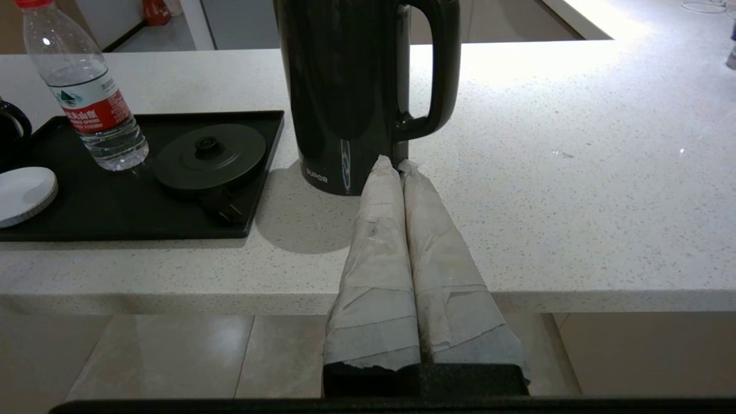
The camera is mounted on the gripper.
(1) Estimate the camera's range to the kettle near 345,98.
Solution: Depth: 348 mm.
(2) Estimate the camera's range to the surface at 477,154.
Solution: Depth: 481 mm.
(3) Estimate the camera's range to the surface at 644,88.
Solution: Depth: 582 mm.
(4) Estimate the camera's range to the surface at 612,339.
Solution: Depth: 955 mm.
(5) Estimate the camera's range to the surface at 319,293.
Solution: Depth: 346 mm.
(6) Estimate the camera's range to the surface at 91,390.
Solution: Depth: 1135 mm.
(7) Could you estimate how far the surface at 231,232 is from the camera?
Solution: Its depth is about 389 mm.
